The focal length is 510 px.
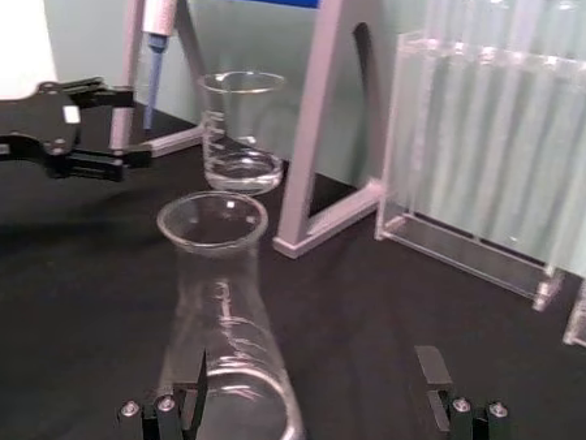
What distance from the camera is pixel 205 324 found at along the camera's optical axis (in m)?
0.223

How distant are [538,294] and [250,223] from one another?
0.885ft

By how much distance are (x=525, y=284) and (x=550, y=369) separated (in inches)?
3.63

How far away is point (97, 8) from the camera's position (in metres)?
0.855

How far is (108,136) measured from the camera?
70.5 centimetres

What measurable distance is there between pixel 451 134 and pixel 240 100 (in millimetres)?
204

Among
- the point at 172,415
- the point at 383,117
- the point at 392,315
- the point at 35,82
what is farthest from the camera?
the point at 35,82

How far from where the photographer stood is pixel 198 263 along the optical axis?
206 millimetres

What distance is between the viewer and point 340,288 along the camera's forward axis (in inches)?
16.50

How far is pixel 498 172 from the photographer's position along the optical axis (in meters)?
0.459

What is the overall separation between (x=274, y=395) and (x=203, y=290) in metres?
0.072

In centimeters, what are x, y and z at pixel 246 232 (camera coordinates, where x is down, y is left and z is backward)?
(0.6, 2.1, -23.4)

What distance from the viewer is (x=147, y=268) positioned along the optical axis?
1.424 ft

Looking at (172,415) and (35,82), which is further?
(35,82)

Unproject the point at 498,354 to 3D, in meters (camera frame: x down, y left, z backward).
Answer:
(0.093, -0.141, -0.357)

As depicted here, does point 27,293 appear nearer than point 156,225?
Yes

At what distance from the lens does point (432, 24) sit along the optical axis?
15.64 inches

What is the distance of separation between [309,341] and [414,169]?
192 mm

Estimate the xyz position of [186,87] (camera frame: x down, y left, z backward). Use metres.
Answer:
(-0.196, 0.157, -0.750)

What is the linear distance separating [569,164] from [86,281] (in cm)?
40.3

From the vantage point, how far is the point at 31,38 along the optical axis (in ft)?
3.311

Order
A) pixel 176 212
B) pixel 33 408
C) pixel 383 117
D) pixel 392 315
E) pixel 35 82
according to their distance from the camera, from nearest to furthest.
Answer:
pixel 176 212 < pixel 33 408 < pixel 392 315 < pixel 383 117 < pixel 35 82

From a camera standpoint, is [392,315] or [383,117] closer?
[392,315]
